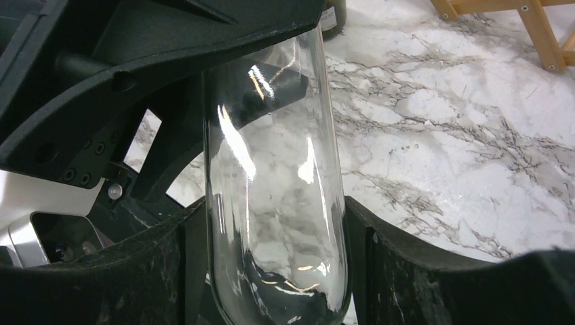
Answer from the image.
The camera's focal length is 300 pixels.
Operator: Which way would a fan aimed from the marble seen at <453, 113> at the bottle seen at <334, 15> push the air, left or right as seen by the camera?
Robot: Left.
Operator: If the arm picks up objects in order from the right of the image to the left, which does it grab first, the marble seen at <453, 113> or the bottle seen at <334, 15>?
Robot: The marble.
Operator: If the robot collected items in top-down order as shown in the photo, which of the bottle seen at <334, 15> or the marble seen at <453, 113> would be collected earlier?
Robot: The bottle.
